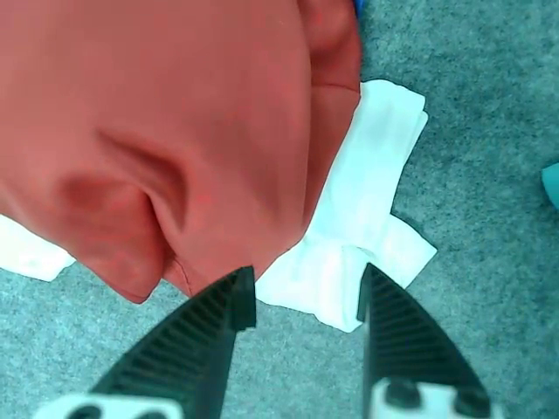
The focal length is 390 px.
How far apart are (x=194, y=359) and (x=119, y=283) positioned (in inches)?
4.61

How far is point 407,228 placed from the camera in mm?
222

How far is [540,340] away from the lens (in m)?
0.238

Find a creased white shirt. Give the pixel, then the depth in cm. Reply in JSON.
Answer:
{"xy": [357, 217], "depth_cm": 21.4}

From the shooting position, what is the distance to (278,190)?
159mm

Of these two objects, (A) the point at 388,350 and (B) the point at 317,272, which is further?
(B) the point at 317,272

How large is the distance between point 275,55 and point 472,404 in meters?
0.125

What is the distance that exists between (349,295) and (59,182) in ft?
0.506

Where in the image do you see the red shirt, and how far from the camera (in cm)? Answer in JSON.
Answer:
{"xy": [157, 132], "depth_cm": 11.9}

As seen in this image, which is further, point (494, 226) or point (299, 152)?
point (494, 226)

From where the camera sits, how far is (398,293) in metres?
0.116

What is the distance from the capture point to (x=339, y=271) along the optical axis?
8.54 inches

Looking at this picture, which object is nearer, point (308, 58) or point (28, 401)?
point (308, 58)

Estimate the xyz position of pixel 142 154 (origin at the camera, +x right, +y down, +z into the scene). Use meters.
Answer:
(-0.040, -0.017, 0.117)

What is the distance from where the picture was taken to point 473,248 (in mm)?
230

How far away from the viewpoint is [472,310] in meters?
0.237

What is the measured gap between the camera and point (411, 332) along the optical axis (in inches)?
3.89

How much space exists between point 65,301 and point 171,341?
0.643 ft

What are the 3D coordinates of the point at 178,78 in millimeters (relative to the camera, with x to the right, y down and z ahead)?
(-31, -41, 123)
